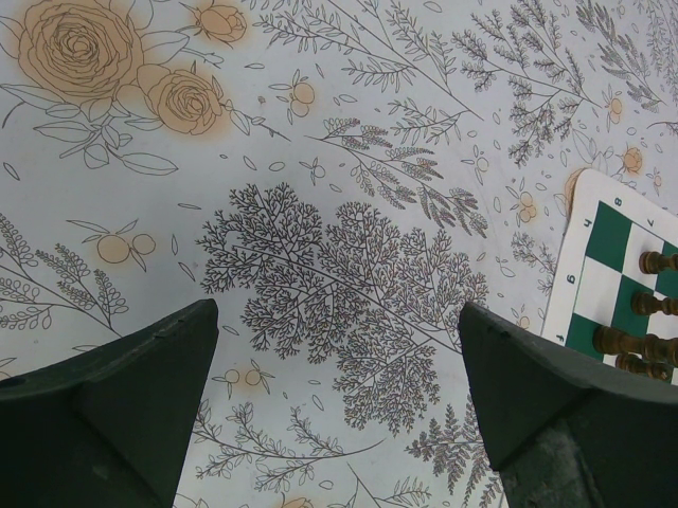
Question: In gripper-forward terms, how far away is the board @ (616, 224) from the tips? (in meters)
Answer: 0.111 m.

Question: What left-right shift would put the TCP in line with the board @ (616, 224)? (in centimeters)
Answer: 18.3 cm right.

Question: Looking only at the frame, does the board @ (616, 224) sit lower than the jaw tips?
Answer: No.

